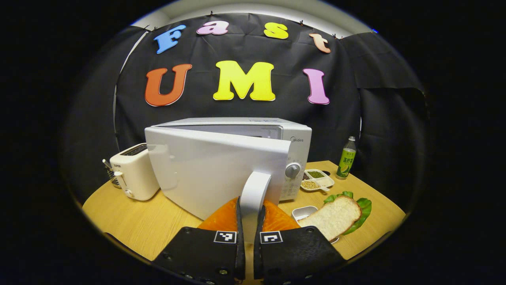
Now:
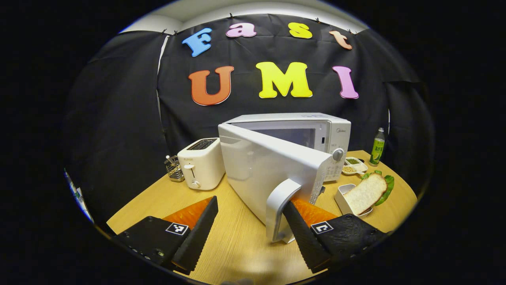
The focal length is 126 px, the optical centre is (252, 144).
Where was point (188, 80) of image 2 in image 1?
[145, 78]
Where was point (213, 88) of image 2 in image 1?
[167, 87]
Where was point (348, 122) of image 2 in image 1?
[308, 129]
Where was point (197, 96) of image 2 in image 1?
[149, 96]
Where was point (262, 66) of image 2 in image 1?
[222, 65]
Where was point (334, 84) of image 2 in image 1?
[302, 88]
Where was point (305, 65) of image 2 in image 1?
[271, 66]
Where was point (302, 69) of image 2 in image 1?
[267, 70]
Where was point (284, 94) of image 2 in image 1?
[241, 96]
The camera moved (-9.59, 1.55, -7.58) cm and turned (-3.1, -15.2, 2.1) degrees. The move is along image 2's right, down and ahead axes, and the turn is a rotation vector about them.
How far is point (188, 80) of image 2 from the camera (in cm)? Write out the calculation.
In image 1: (145, 78)
Lens distortion: too large to triangulate
Estimated depth: about 65.5 cm
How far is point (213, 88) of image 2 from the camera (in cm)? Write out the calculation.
In image 1: (167, 87)
Lens distortion: too large to triangulate
Estimated depth: about 68.0 cm
